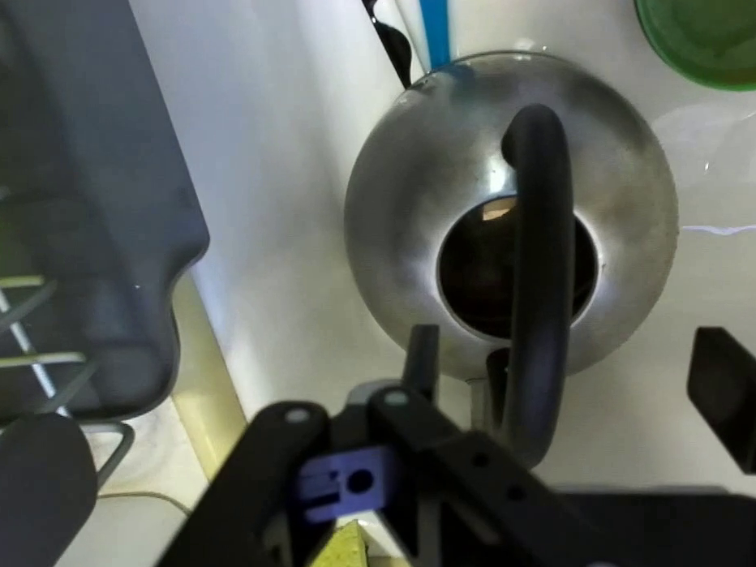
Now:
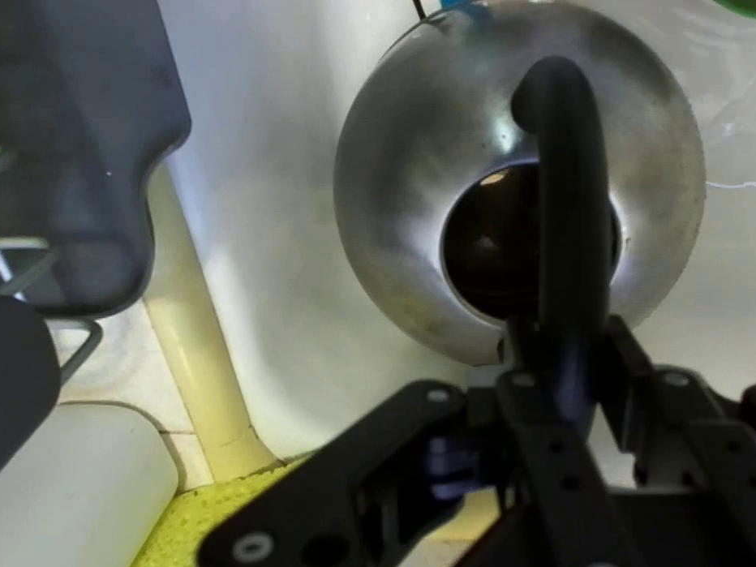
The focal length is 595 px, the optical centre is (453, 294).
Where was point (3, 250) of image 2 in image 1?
[45, 364]
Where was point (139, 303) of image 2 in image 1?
[168, 399]
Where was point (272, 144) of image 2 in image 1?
[285, 238]
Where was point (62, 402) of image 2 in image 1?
[100, 499]
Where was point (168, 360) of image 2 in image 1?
[196, 450]
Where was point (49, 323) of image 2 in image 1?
[85, 429]
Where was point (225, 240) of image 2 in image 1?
[245, 330]
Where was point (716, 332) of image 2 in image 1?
hidden
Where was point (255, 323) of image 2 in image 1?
hidden
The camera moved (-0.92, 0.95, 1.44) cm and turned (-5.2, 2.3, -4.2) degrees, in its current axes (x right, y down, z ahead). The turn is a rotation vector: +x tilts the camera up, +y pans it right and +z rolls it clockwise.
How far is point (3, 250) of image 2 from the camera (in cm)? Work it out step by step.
Match in image 1: (45, 364)
Lens distortion: small
Without the rotation = (45, 364) rotated by (5.2, -2.3, 4.2) degrees = (9, 279)
Disparity in y = 279 - 250 = 29 px
Pixels from centre = 279 - 294 = -15 px
Depth = (focal length · move down - pixels from centre · move ahead) / disparity = (595 · 0.95 - (-15) · 1.44) / 29 = (565.25 - (-21.6)) / 29 = 586.85 / 29 = 20.2 cm
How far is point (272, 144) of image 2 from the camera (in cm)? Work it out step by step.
Match in image 1: (285, 238)
Lens distortion: small
Without the rotation = (285, 238) rotated by (5.2, -2.3, 4.2) degrees = (263, 168)
Disparity in y = 168 - 144 = 24 px
Pixels from centre = 168 - 294 = -126 px
Depth = (focal length · move down - pixels from centre · move ahead) / disparity = (595 · 0.95 - (-126) · 1.44) / 24 = (565.25 - (-181.44)) / 24 = 746.69 / 24 = 31.1 cm
